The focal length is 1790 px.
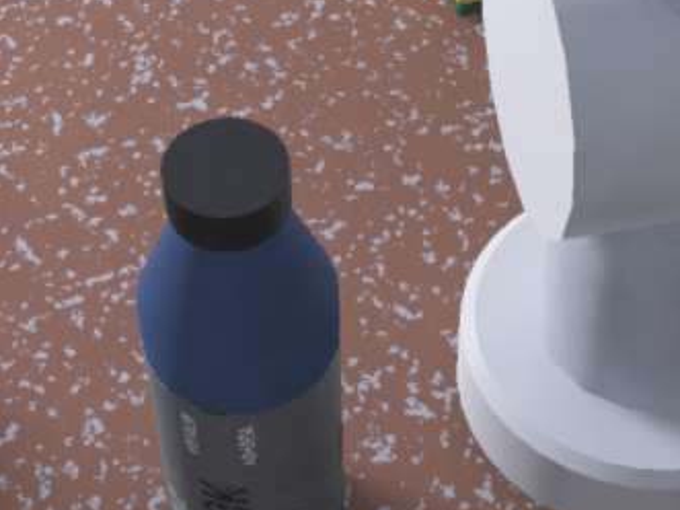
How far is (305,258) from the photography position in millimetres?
434

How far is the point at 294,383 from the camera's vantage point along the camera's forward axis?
0.45 metres

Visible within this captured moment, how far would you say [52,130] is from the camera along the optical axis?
2.085 feet

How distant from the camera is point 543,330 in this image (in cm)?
53.6

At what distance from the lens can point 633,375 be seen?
50.9 cm

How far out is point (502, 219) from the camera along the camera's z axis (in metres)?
0.61

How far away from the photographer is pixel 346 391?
1.867ft

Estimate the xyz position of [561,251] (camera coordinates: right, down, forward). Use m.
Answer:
(0.061, -0.001, 0.495)

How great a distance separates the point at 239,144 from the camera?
41.6 centimetres

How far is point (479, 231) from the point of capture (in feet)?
1.99
